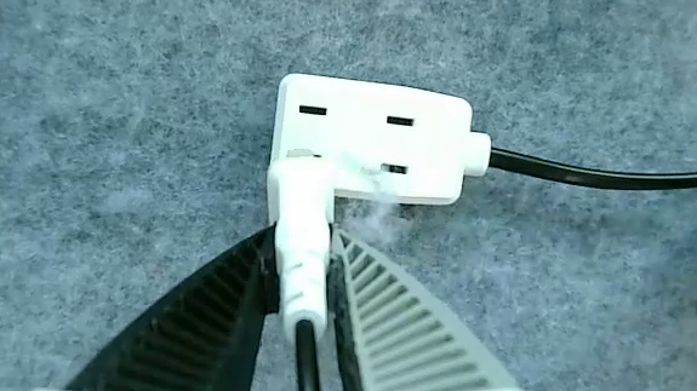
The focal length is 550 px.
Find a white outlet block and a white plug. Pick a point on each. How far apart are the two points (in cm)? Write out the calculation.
White outlet block: at (399, 144), depth ≈ 14.0 cm
White plug: at (300, 180), depth ≈ 12.4 cm
Offset in the image plane ≈ 2.7 cm
Depth offset = 14.0 - 12.4 = 1.6 cm
Distance = sqrt(offset in the image plane^2 + depth offset^2) = sqrt(2.7^2 + 1.6^2) = 3.1 cm
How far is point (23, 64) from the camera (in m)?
0.14
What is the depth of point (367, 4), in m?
0.15
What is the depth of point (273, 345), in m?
0.16
